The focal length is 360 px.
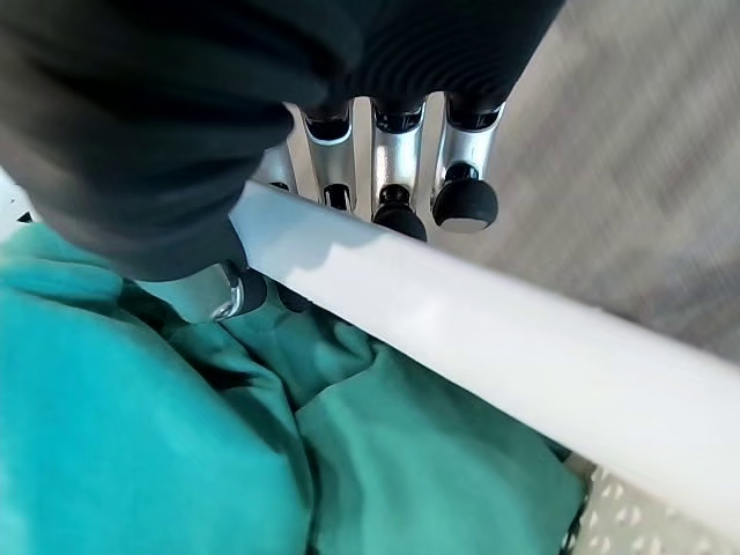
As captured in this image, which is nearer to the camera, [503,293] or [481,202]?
[503,293]

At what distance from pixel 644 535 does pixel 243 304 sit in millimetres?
129

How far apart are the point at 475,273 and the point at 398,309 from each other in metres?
0.019

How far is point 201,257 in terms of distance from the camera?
75 mm

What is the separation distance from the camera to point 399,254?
8.4 cm

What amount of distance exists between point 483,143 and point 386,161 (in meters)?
0.032

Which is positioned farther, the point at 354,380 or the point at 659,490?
the point at 354,380

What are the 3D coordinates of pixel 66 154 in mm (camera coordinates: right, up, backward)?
(-34, 17, -44)

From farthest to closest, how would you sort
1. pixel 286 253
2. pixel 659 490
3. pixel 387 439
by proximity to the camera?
pixel 387 439, pixel 286 253, pixel 659 490

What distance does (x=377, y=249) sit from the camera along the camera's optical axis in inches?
3.41

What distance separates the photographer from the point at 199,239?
0.069m

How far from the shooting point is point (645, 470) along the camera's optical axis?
6.7 cm

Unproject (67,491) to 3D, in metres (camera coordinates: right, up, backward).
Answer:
(-0.077, -0.053, -0.099)

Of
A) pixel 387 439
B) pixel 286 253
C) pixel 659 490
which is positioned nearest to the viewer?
pixel 659 490

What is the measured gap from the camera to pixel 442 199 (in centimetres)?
11.8

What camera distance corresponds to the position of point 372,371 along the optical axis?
0.135m

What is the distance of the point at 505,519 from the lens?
125 mm

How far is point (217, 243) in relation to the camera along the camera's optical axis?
0.077 meters

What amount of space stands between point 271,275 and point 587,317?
0.077m

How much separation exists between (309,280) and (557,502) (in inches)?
4.59

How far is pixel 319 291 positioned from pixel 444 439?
0.073 m

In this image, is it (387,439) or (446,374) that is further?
(387,439)

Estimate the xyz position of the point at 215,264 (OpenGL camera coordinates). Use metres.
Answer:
(-0.031, 0.007, -0.082)
